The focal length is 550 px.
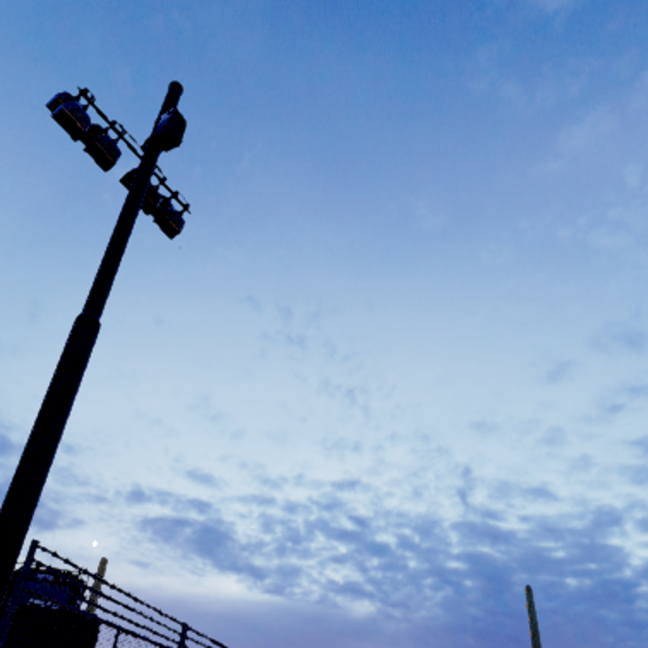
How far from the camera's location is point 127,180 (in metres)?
10.6

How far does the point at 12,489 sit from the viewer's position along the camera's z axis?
546cm

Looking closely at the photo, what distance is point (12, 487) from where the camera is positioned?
5.48m

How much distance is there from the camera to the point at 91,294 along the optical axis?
7292 mm

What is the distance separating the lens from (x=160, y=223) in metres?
10.5
